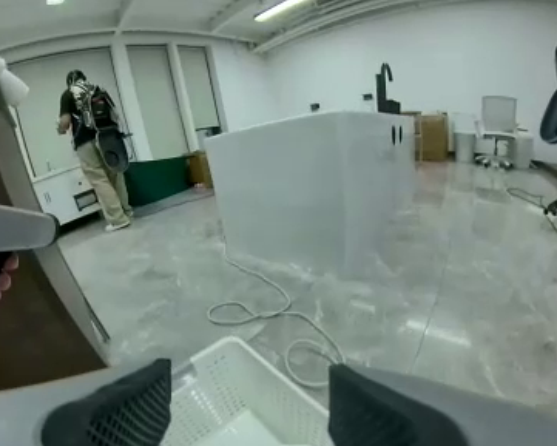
camera range to the white basket: 1 foot.
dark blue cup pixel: No dark blue cup visible.
estimated depth of the surface at 150,201: 10 feet.
the surface at 330,118 depth from viewpoint: 2 feet.
